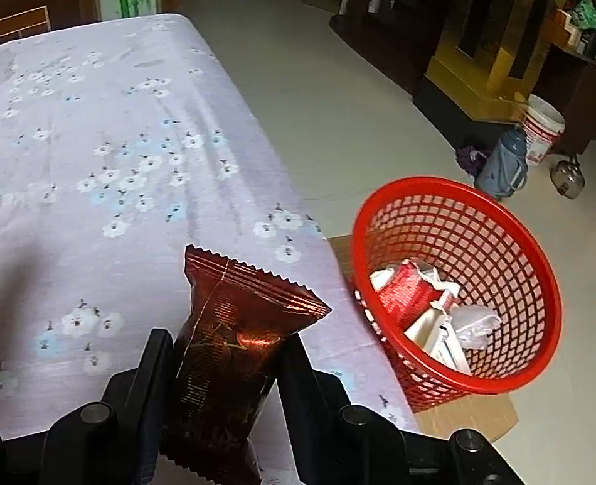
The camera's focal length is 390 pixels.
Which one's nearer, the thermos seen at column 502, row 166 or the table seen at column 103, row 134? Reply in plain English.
Should be the table.
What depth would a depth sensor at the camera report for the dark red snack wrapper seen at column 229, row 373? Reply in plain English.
Somewhere near 4.1 inches.
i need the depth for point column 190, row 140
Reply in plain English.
That's 15.0 inches.
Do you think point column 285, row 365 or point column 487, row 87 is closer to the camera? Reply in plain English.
Point column 285, row 365 is nearer.
